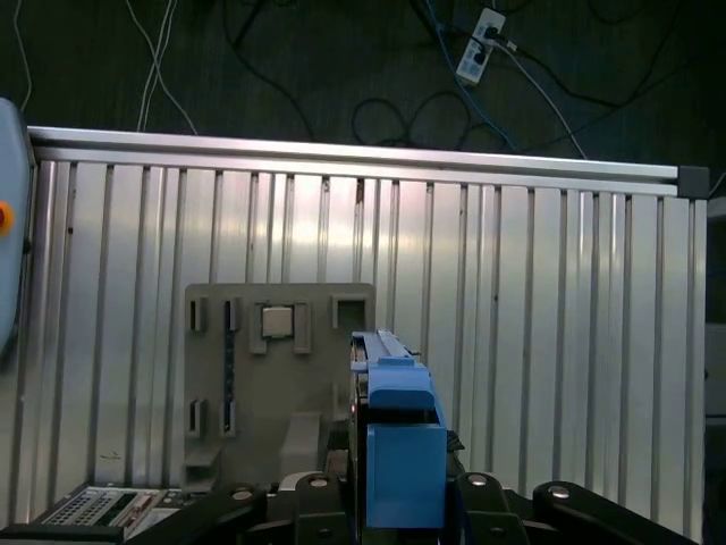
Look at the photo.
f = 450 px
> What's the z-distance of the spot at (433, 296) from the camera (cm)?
roughly 51.5 cm
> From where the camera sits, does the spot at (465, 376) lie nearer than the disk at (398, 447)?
no
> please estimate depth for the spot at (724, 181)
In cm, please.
roughly 141.1 cm
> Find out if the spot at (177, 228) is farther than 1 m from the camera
no
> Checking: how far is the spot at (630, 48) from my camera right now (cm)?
roughly 142.4 cm
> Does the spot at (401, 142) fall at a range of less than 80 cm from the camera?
no
